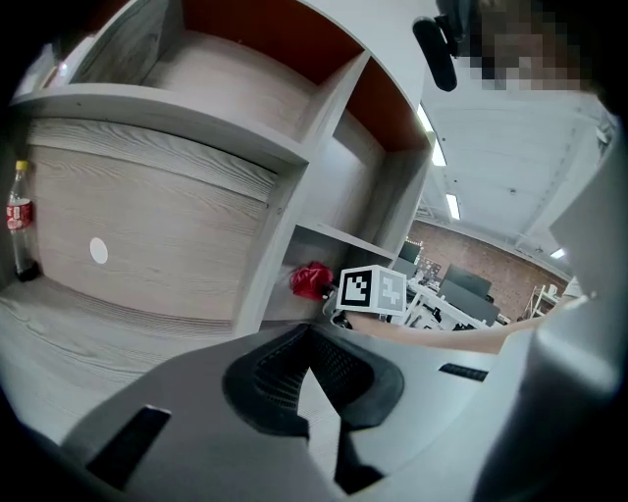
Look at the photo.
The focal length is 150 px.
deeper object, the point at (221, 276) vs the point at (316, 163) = point at (221, 276)
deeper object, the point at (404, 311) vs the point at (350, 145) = point at (350, 145)
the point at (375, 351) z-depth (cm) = 6.6
